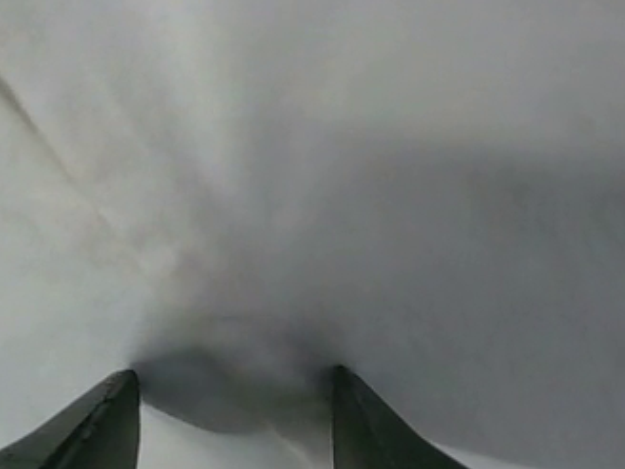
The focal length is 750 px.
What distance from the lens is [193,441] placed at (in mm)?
162

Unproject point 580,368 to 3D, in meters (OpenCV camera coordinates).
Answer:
(0.048, 0.024, 0.136)

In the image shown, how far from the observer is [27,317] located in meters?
0.154

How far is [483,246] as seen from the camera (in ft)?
0.420

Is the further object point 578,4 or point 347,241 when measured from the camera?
point 347,241

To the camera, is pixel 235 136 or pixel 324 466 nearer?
pixel 235 136

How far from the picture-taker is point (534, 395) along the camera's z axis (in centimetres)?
14.0

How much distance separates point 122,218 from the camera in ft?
0.452

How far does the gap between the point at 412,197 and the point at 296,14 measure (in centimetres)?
3.5

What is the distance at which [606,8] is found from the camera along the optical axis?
0.357 feet

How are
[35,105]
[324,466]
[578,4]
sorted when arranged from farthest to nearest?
[324,466], [35,105], [578,4]

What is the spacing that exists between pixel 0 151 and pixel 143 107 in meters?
0.031

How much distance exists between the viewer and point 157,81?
0.124 metres

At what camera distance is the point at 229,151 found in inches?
5.04

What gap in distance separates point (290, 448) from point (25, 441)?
6.9 centimetres

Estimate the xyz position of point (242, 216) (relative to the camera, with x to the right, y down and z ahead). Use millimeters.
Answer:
(-12, -3, 133)

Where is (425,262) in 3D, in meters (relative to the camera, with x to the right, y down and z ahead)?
(0.019, 0.005, 0.131)

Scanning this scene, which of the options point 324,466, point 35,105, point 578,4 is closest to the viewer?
point 578,4

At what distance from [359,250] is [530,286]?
30 millimetres

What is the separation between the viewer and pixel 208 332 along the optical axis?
14.7 centimetres

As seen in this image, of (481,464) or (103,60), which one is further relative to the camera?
(481,464)
